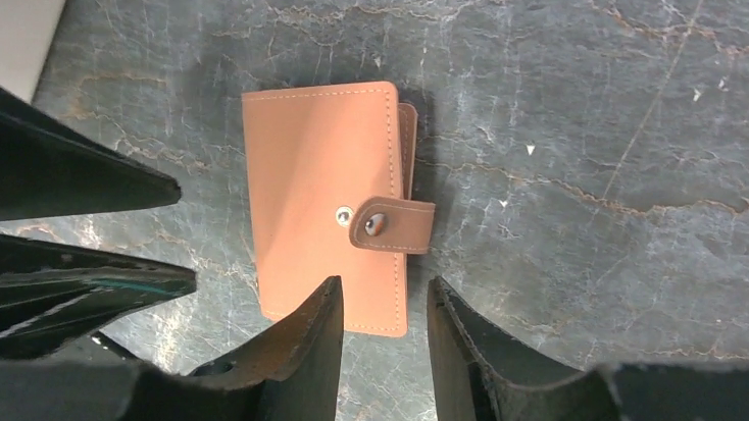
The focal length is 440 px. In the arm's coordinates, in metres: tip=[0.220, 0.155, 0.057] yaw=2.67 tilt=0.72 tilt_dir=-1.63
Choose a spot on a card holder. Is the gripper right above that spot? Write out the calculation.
Card holder: at (339, 222)
Spot straight below the gripper: (412, 258)
Gap right in the image ~ -0.031 m
Gap up in the image ~ 0.013 m
Image right, in the arm's axes = (cos(yaw), sin(yaw)) = (cos(2.67), sin(2.67)) = (-0.891, 0.454)
Image up, in the arm's axes = (-sin(yaw), cos(yaw)) = (-0.454, -0.891)
Move = gap right * image right + gap up * image up = -0.031 * (-0.891, 0.454) + 0.013 * (-0.454, -0.891) = (0.022, -0.026) m
New position = tip + move = (0.220, 0.155) + (0.022, -0.026) = (0.242, 0.129) m
Length of the move = sqrt(0.022**2 + (-0.026)**2) = 0.034 m
Lined up (within 0.02 m)? 0.034 >= 0.02, so no
